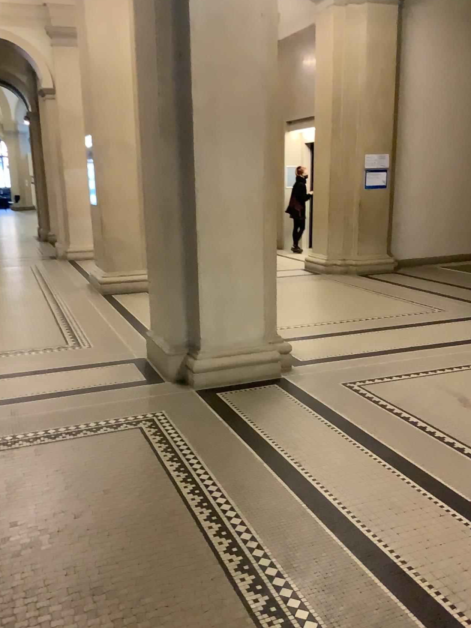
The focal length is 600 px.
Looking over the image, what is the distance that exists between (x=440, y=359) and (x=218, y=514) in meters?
2.85

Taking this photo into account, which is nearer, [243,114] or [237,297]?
[243,114]

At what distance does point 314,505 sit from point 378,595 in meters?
0.64

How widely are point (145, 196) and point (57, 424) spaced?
178cm

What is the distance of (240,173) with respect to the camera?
427cm

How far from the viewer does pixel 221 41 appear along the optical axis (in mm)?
4020

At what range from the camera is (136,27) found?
13.7ft

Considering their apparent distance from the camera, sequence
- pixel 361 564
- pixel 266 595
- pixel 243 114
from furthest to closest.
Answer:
pixel 243 114 → pixel 361 564 → pixel 266 595

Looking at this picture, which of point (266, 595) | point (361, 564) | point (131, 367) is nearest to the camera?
point (266, 595)

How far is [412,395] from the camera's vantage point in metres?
4.13

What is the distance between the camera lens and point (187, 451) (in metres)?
3.33

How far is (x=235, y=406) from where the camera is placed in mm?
4003

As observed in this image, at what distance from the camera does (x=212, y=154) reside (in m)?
4.16

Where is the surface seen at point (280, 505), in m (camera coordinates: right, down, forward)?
(0.21, 0.89, 2.77)

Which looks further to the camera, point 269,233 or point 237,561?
point 269,233

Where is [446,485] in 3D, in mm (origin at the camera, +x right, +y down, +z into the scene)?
(1024, 836, 2906)

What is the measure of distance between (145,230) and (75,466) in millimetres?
2049

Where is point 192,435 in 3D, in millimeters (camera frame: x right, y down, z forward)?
(-254, 726, 3562)

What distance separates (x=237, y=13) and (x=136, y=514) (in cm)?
324

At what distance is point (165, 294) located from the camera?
15.3 feet

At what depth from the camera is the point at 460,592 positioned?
2.15m

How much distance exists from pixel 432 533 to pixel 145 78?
133 inches
